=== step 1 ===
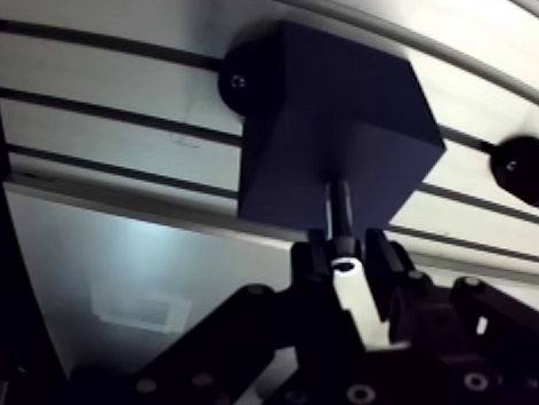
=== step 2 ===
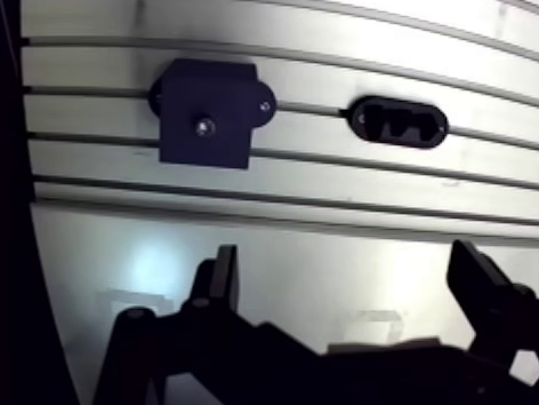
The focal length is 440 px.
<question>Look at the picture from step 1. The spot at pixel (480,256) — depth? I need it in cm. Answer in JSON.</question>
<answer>{"estimate_cm": 37.2}</answer>
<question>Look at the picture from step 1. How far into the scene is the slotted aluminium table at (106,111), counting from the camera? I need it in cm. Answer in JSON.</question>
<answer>{"estimate_cm": 25.6}</answer>
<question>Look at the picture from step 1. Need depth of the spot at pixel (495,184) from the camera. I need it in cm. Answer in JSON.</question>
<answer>{"estimate_cm": 29.5}</answer>
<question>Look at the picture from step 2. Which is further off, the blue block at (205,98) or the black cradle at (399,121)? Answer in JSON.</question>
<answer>{"estimate": "black cradle"}</answer>
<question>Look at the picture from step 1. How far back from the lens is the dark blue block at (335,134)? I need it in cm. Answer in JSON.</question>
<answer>{"estimate_cm": 17.4}</answer>
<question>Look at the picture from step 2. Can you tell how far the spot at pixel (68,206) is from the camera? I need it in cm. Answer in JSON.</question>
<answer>{"estimate_cm": 44.2}</answer>
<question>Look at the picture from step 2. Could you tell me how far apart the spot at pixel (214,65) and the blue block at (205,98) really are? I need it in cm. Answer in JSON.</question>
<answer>{"estimate_cm": 5.0}</answer>
